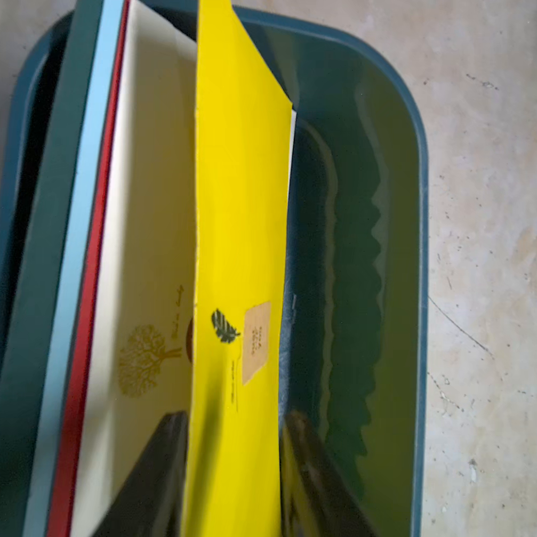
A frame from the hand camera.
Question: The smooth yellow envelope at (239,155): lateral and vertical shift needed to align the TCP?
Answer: Left 0 mm; up 60 mm

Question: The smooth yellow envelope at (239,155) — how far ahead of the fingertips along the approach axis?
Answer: 33 mm

